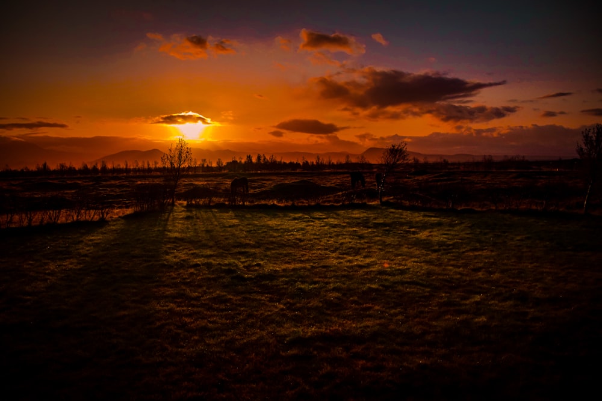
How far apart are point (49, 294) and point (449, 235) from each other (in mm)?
22869

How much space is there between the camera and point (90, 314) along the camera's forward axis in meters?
11.9

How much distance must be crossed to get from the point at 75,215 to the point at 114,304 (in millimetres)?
20490

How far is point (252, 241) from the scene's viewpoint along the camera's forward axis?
72.6 feet

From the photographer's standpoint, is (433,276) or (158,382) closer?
(158,382)

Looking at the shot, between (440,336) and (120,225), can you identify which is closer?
(440,336)

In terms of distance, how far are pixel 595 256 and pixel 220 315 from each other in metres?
19.9

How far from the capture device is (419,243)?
71.1ft

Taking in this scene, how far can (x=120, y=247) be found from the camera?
20.3 meters

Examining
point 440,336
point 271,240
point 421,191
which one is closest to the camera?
point 440,336

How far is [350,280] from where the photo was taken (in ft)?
50.4

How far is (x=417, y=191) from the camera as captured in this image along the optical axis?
55969 millimetres

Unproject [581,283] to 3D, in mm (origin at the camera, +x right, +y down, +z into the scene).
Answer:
(11970, 3549, 14211)

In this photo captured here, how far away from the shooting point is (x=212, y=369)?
8.99 metres

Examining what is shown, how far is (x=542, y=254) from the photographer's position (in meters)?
18.6

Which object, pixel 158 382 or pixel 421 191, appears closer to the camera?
pixel 158 382

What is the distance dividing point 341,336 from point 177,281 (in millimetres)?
8408

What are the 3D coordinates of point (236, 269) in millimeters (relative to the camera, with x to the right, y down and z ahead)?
(-3264, 3492, 16781)

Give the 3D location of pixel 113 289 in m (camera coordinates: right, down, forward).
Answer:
(-7.98, 3.79, 14.16)

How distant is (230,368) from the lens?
9.02 metres

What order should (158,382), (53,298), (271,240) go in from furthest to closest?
(271,240) → (53,298) → (158,382)

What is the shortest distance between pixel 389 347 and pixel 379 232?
1509 centimetres

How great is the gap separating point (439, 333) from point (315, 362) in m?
4.30
